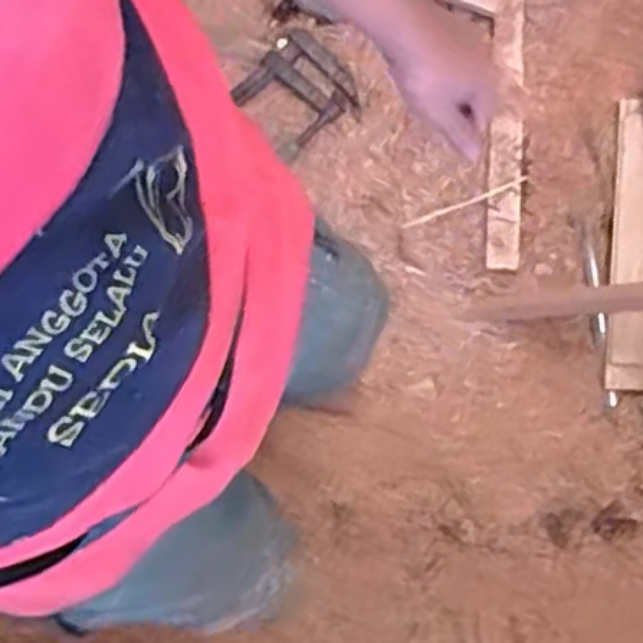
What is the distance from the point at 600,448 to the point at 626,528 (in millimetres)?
129

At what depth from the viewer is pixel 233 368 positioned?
0.464 m

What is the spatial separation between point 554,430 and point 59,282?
1.225 meters

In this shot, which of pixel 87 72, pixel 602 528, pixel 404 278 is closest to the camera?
pixel 87 72

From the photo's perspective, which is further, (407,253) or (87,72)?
(407,253)

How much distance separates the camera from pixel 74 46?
0.245 m

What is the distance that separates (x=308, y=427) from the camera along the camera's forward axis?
4.866 ft

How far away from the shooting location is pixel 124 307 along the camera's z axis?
1.061 feet

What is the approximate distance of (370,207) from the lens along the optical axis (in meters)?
1.543

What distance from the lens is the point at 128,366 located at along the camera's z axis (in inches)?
13.39

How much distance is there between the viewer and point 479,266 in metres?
1.487

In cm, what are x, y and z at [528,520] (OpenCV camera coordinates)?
(32.6, 31.2, 139.5)

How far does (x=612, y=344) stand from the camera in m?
1.419

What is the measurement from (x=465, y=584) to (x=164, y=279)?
1.209m

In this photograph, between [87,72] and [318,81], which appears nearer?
[87,72]

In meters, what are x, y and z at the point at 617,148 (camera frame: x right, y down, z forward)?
(0.509, -0.297, 1.494)

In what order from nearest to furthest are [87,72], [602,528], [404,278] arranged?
[87,72], [602,528], [404,278]

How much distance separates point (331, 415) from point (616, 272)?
0.536m

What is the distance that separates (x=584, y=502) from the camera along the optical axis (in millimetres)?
1373

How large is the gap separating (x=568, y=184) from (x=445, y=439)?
0.501 meters

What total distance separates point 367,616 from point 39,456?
1191 mm

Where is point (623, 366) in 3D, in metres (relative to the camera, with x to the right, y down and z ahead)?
(0.484, 0.072, 1.399)

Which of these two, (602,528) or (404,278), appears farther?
(404,278)
